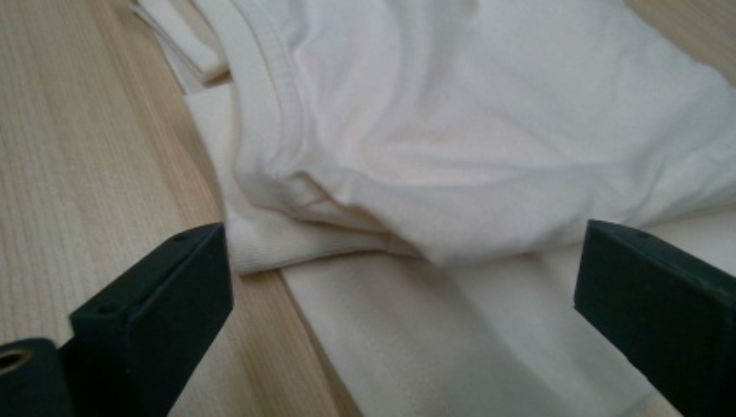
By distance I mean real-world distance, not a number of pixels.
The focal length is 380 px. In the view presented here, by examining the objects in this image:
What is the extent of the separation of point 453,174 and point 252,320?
0.254 feet

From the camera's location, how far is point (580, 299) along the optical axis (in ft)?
0.29

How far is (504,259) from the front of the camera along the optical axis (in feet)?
0.42

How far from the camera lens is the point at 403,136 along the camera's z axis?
12.8 cm

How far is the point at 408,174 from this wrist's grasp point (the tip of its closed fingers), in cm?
2.2

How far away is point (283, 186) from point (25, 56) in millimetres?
135

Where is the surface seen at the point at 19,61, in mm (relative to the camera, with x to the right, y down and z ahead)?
(-137, -59, 149)

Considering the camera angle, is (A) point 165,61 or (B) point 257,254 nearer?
(B) point 257,254

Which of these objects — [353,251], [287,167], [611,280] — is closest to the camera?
[611,280]

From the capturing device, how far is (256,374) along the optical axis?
0.344ft

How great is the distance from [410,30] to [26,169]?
0.481ft

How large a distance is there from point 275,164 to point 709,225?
171 mm

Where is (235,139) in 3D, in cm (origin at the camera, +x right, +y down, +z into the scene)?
(-4.5, -2.4, 12.8)

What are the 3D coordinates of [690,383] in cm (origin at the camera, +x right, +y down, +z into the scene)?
(5.5, 2.9, 6.3)

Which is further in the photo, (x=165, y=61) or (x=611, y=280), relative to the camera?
(x=165, y=61)

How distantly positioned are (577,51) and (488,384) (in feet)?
0.47

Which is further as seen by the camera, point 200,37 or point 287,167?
point 200,37

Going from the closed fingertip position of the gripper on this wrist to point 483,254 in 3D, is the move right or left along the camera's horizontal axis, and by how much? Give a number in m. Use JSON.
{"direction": "right", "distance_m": 0.023}

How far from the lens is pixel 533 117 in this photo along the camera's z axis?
0.473 feet

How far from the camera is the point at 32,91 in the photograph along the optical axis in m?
0.14

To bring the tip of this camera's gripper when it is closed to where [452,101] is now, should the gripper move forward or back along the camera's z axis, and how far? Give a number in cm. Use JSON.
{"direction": "forward", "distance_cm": 2.8}

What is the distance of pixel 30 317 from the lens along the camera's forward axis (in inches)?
4.11

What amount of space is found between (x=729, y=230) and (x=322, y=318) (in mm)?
165

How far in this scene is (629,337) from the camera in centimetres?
7.4

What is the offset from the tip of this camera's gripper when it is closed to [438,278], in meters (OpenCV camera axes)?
(0.014, 0.014, 0.008)

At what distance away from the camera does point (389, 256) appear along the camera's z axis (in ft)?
0.41

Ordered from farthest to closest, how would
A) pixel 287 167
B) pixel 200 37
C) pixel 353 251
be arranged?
pixel 200 37
pixel 353 251
pixel 287 167
